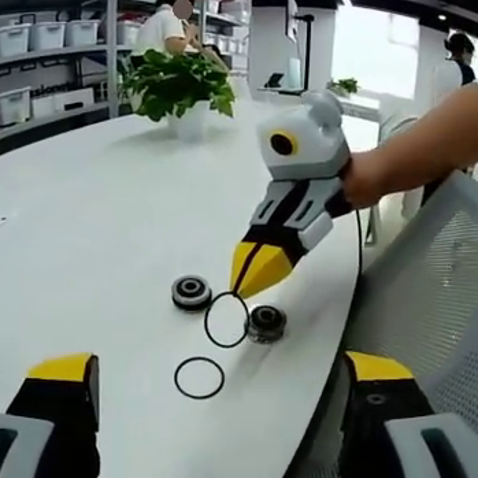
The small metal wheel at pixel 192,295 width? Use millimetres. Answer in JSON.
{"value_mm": 42}
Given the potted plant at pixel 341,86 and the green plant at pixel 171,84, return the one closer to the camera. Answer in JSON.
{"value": "green plant"}
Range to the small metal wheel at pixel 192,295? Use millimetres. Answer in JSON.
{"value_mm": 299}
